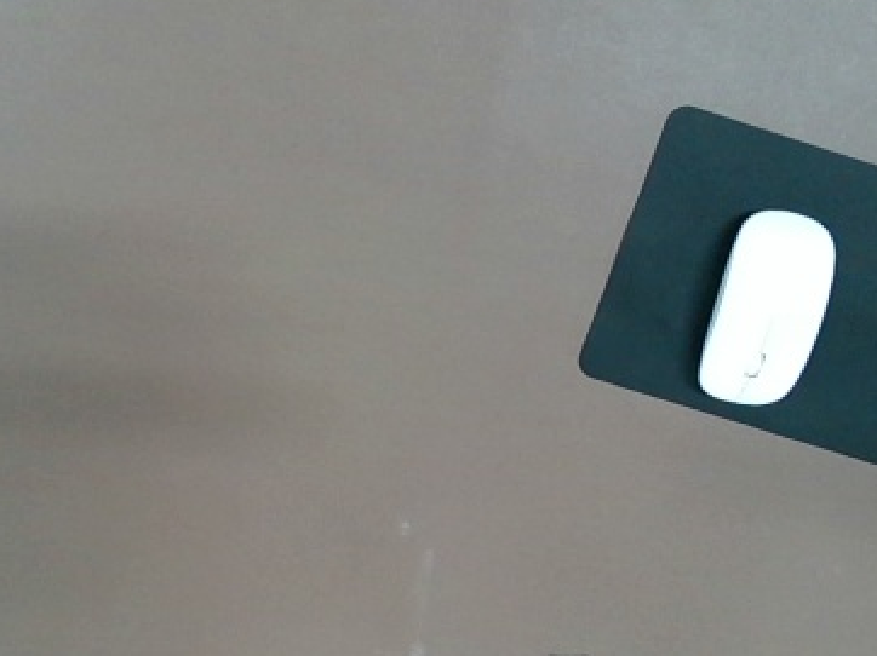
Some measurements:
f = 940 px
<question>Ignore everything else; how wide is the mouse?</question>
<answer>6.0cm</answer>
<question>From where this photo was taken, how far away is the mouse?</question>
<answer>51.4cm</answer>
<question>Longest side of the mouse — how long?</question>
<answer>11.1cm</answer>
